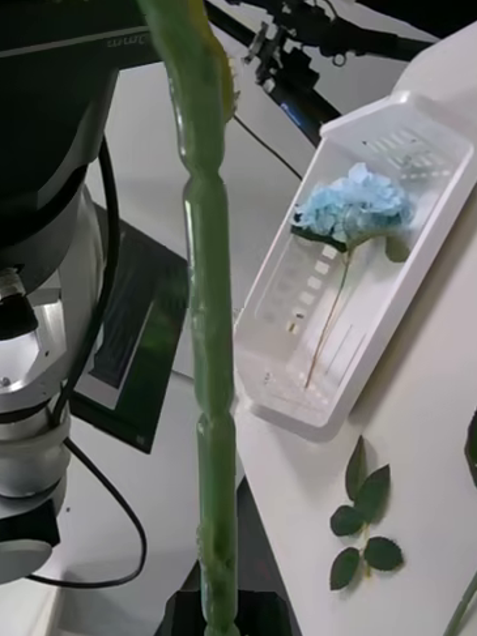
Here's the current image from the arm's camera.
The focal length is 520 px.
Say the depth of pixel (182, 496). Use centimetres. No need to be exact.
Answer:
264
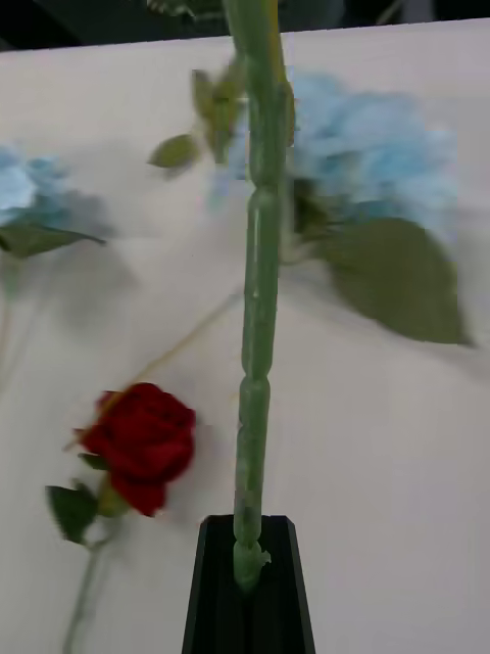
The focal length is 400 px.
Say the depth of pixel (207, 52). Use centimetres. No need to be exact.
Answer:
40
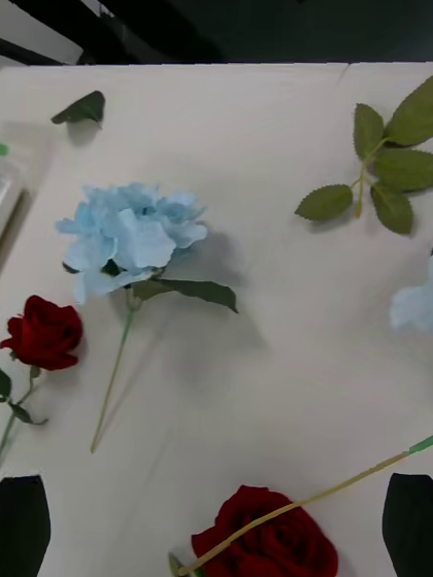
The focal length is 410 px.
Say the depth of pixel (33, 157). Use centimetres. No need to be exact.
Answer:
69
